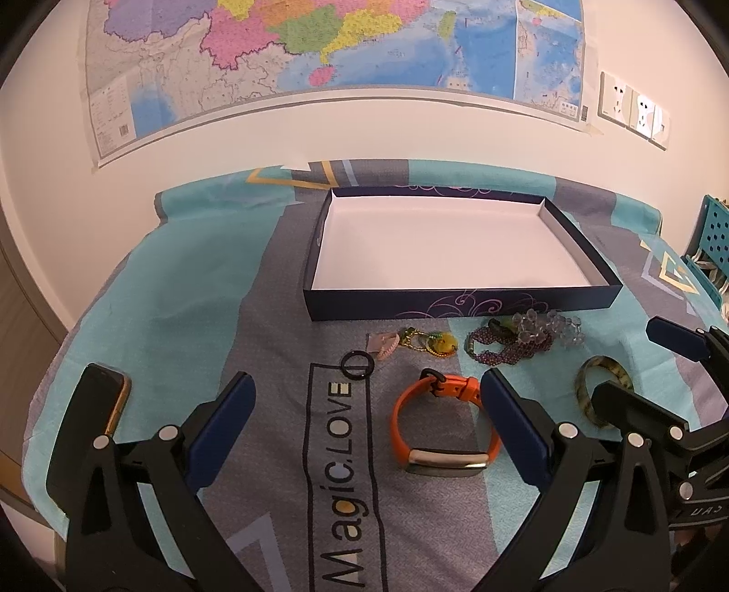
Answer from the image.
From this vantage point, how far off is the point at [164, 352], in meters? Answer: It's about 0.187 m away.
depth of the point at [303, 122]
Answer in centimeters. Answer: It's about 34.1 cm away.
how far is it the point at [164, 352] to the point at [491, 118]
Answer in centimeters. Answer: My estimate is 49.0 cm.
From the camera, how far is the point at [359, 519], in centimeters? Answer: Close to 11.1 cm.
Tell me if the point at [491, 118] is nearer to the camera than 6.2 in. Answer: no
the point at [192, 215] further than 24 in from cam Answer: no
